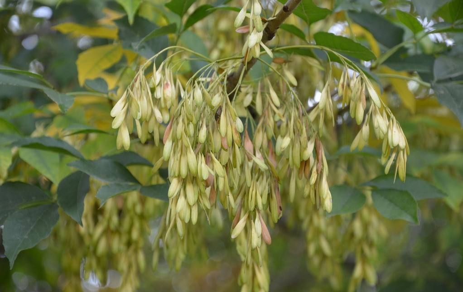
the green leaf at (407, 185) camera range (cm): 83.5
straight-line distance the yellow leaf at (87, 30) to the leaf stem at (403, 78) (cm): 40.2
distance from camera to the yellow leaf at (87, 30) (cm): 98.8
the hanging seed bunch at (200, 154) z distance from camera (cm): 68.3
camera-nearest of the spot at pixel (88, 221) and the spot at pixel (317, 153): spot at pixel (317, 153)
